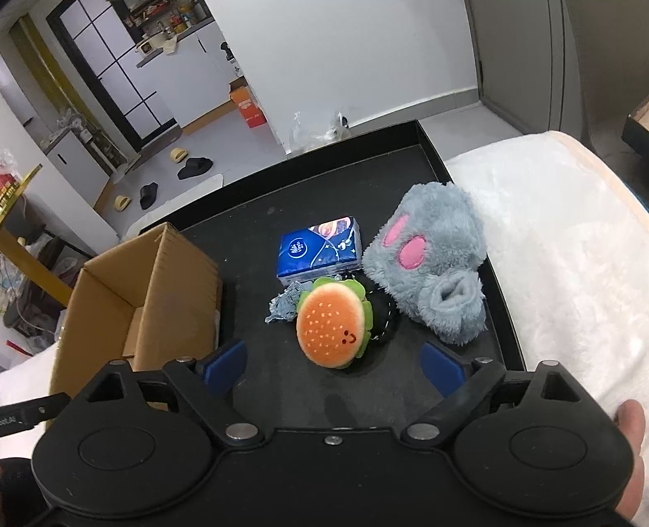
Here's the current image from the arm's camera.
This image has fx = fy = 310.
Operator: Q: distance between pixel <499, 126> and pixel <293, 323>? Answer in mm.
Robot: Around 1152mm.
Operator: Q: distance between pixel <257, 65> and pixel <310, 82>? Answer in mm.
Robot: Around 200mm.
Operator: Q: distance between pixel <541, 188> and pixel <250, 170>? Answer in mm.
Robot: Around 1253mm.
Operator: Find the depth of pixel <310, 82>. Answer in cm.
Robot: Around 95.6cm.
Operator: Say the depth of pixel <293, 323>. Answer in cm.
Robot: Around 24.6cm.
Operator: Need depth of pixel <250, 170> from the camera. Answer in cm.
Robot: Around 130.4cm.
